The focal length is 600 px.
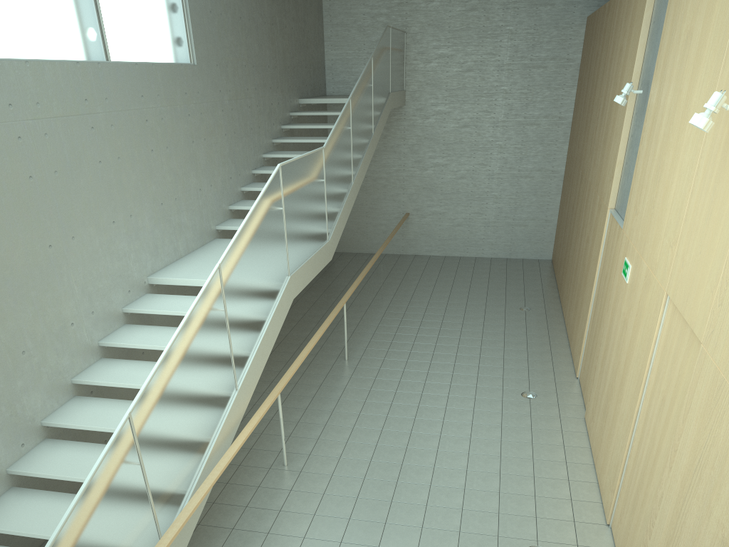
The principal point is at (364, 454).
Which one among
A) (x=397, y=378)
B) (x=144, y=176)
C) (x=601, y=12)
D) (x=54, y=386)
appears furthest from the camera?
(x=601, y=12)

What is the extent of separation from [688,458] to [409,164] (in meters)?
10.6

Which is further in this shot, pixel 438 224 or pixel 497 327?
pixel 438 224

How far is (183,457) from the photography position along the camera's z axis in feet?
13.8

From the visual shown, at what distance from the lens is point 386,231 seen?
13.0 metres

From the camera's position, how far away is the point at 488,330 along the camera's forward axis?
9.20 meters

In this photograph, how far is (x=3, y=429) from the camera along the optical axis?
459 cm

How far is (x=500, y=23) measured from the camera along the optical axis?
35.1ft

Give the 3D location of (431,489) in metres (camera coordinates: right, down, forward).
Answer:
(0.64, 0.33, 5.72)

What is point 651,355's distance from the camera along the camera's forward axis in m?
4.38

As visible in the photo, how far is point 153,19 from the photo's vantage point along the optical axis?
238 inches

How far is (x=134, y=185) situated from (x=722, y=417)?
219 inches

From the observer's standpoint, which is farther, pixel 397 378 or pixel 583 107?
pixel 583 107

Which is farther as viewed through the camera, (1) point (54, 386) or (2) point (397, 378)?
(2) point (397, 378)

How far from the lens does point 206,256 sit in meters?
7.02

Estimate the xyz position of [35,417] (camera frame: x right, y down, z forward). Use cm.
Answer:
(-267, -30, 491)

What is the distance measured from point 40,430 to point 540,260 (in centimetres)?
1061

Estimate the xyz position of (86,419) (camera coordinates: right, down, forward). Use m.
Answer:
(-2.29, -0.29, 4.99)

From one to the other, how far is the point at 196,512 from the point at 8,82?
3.36 meters

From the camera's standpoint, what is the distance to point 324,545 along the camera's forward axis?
507cm

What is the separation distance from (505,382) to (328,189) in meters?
3.17

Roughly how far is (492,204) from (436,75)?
8.38 feet

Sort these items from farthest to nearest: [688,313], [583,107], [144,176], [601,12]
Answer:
1. [583,107]
2. [601,12]
3. [144,176]
4. [688,313]
